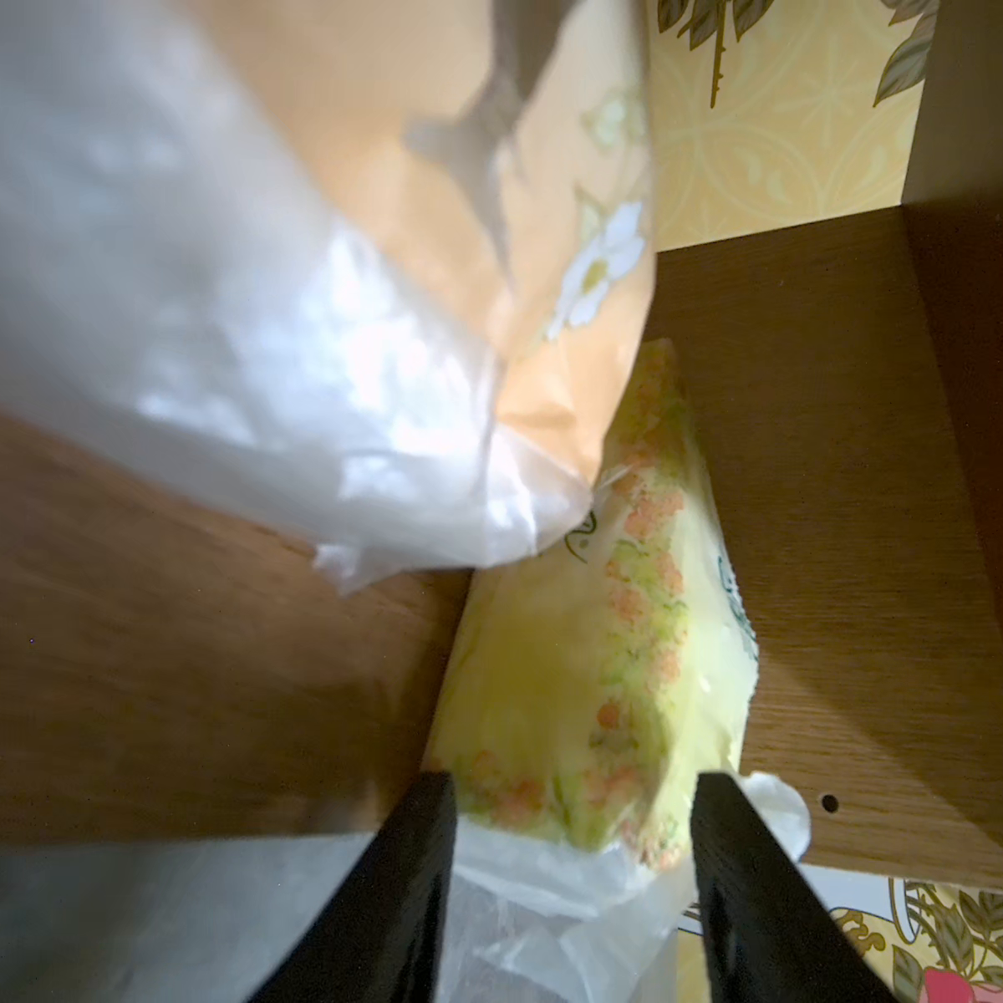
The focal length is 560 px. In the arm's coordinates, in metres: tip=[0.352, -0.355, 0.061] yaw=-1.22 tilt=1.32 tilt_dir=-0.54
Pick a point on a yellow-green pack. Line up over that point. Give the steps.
Yellow-green pack: pixel (584, 694)
Going straight down, the gripper lands at: (565, 803)
Error right in the picture: about 0.005 m
Error up in the picture: about 0.015 m
Picture right, in the arm's axes = (cos(yaw), sin(yaw)) = (cos(-1.22), sin(-1.22)) = (0.344, -0.939)
Picture up, in the arm's axes = (-sin(yaw), cos(yaw)) = (0.939, 0.344)
Move = error right * picture right + error up * picture up = 0.005 * (0.344, -0.939) + 0.015 * (0.939, 0.344) = (0.016, 0.000) m
New position = tip + move = (0.352, -0.355) + (0.016, 0.000) = (0.368, -0.355) m
Distance to move = sqrt(0.016^2 + 0.000^2) = 0.016 m
Lined up before the move (within 0.02 m)? 0.016 < 0.02, so yes
